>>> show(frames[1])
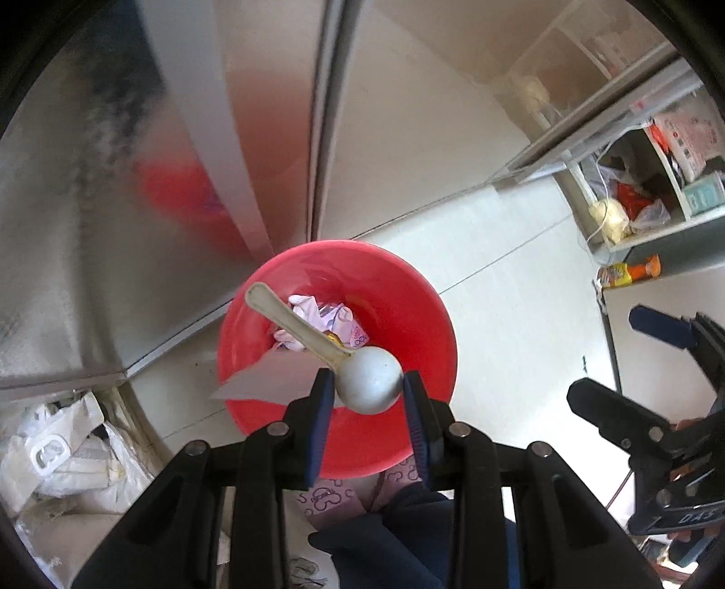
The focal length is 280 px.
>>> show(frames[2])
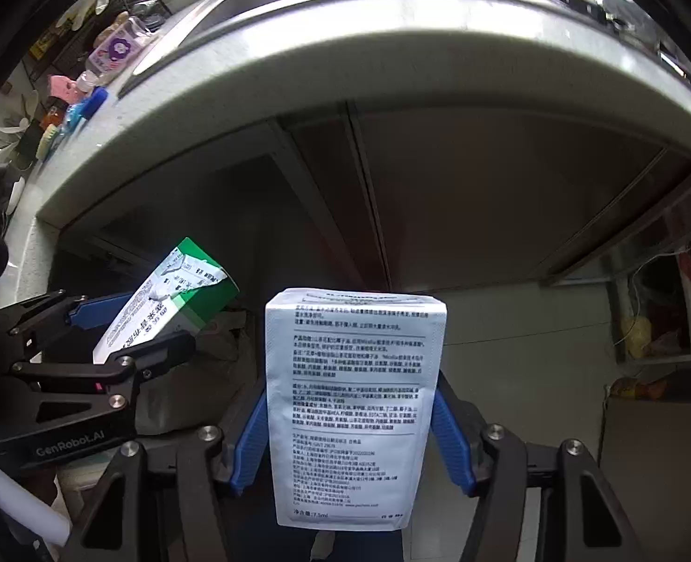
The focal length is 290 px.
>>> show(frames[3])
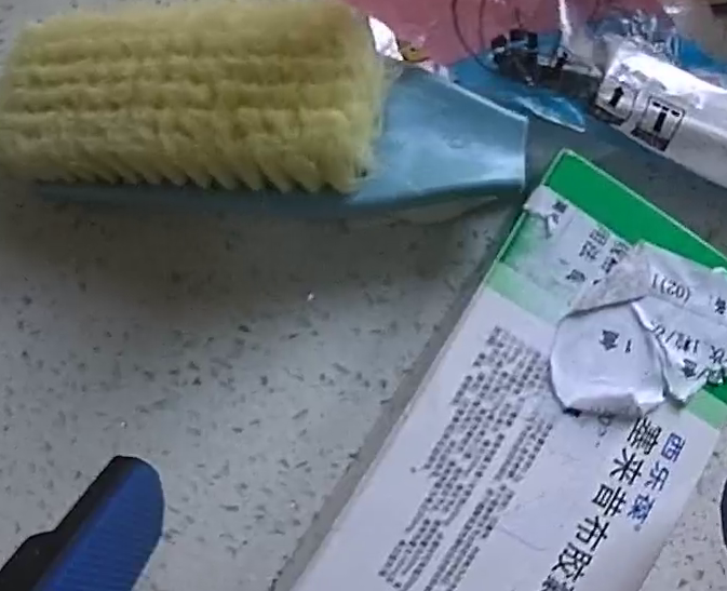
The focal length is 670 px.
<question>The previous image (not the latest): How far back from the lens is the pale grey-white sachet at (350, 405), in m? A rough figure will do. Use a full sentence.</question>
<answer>Relative to the camera, the pale grey-white sachet at (350, 405) sits at a depth of 0.09 m.</answer>
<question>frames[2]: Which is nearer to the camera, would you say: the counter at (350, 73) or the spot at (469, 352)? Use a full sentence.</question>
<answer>The nearer to the camera, of the counter at (350, 73) and the spot at (469, 352), is the counter at (350, 73).</answer>
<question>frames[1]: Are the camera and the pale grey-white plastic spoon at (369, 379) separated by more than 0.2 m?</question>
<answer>No</answer>
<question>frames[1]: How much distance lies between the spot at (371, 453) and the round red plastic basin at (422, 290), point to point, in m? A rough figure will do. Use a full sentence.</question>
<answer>The real-world distance between the spot at (371, 453) and the round red plastic basin at (422, 290) is approximately 0.17 m.</answer>
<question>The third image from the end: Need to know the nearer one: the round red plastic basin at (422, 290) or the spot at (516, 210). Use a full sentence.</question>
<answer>Comparing the round red plastic basin at (422, 290) and the spot at (516, 210), the smaller distance from the camera belongs to the round red plastic basin at (422, 290).</answer>
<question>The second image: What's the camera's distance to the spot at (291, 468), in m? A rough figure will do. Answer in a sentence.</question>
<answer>The distance from the camera to the spot at (291, 468) comes out to 0.09 m.</answer>
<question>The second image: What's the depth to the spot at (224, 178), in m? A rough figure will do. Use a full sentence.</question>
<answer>The spot at (224, 178) has a depth from the camera of 0.21 m.</answer>
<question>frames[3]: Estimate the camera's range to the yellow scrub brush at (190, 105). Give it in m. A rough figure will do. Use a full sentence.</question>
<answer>The distance between the lens and the yellow scrub brush at (190, 105) is 0.11 m.</answer>
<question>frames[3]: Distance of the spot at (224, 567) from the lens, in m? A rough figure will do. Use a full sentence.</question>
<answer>Measured from the camera, the spot at (224, 567) is 0.13 m away.</answer>
